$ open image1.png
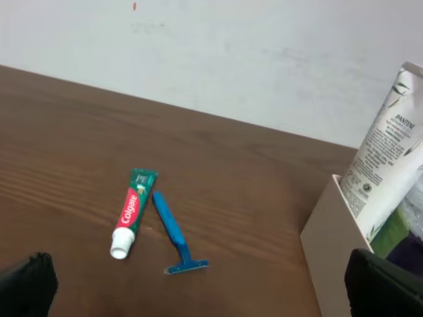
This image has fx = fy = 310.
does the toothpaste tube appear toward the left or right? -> left
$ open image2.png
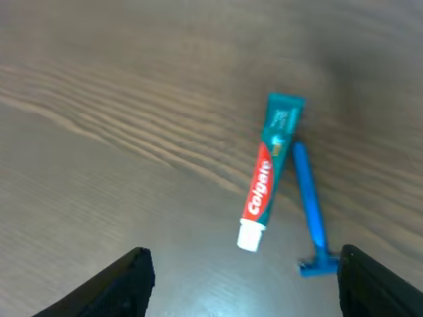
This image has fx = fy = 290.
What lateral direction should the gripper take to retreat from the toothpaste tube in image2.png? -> left
